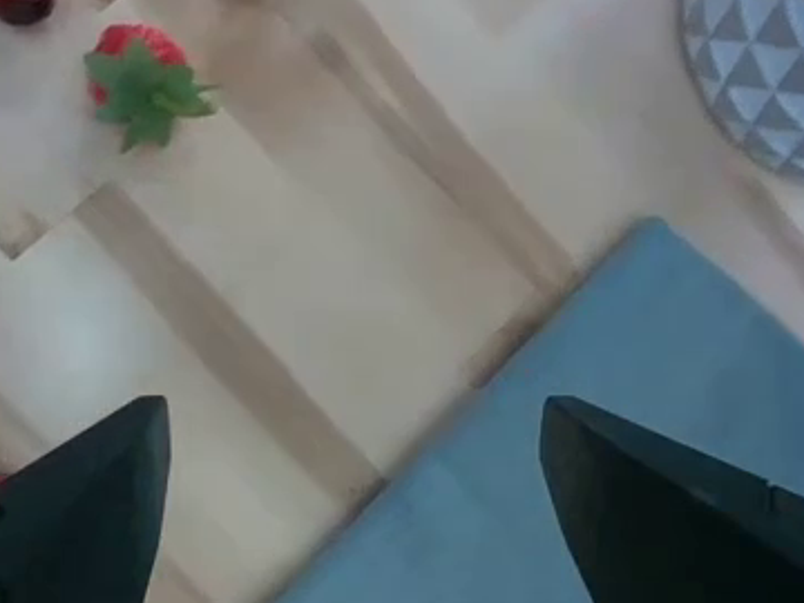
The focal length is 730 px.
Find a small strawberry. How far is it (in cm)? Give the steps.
Pixel: (144, 85)
Endpoints: (103, 34), (171, 125)
Size in pixels = sqrt((171 - 103)^2 + (125 - 34)^2) = 114 px
Real size: about 3.4 cm
Depth = focal length * real size / size in pixels = 730 * 3.4 / 114 = 21.8 cm
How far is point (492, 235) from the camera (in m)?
0.257
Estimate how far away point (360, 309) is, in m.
0.252
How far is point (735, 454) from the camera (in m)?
0.248
